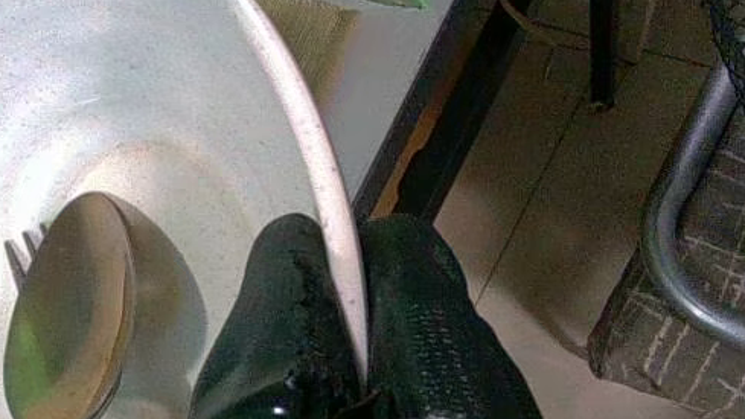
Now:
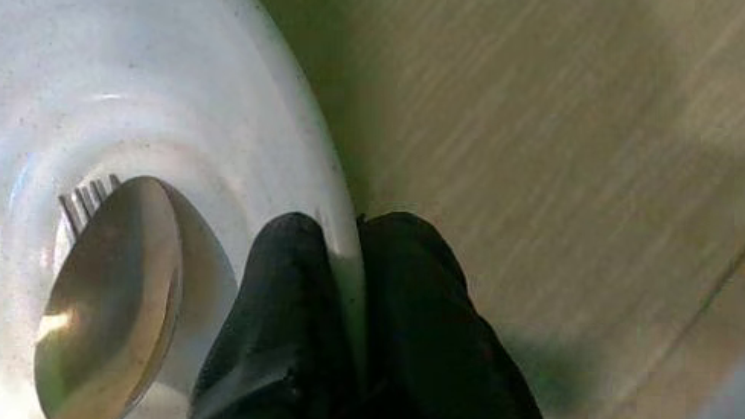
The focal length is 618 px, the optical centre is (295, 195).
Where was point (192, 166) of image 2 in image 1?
moved
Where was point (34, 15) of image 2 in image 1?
moved
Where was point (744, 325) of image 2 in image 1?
hidden
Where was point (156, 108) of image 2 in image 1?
moved
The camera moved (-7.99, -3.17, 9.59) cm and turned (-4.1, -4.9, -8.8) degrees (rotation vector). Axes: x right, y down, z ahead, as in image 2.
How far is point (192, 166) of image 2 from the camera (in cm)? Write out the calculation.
Match in image 1: it moved, so can't triangulate
Depth ≈ 14.1 cm
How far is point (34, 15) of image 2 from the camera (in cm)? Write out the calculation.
Match in image 1: it moved, so can't triangulate
Depth ≈ 14.1 cm
